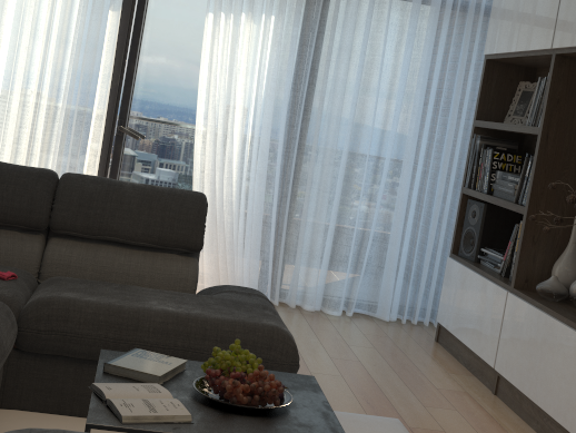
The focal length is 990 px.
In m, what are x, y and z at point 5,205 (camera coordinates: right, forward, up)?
(-1.16, 4.10, 0.05)

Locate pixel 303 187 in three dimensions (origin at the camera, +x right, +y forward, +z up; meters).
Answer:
(0.09, 5.98, 0.18)

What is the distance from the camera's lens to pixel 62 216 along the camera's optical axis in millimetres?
4126

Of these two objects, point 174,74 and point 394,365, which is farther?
point 174,74

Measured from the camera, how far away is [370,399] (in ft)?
14.5

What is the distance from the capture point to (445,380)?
16.3ft

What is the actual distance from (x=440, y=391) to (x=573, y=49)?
1.72 m

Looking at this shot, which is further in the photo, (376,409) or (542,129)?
(542,129)

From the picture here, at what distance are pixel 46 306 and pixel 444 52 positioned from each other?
3436 mm

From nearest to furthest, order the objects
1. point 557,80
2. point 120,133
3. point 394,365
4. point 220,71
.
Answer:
point 557,80 < point 394,365 < point 220,71 < point 120,133

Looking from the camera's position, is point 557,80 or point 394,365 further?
point 394,365

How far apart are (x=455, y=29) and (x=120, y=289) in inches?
120

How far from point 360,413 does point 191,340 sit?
989 millimetres

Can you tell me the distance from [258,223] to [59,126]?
1.28 metres

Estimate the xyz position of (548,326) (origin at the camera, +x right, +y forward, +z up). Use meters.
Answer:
(1.13, 4.27, -0.47)

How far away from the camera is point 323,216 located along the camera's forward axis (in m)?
5.94

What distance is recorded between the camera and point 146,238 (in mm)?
4172

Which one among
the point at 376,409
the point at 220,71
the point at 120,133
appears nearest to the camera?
the point at 376,409

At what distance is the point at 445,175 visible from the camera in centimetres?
601

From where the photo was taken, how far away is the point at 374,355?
522 cm

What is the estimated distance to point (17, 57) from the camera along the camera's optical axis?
5731mm

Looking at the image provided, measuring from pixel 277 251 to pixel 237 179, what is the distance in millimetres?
535

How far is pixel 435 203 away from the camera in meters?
6.08
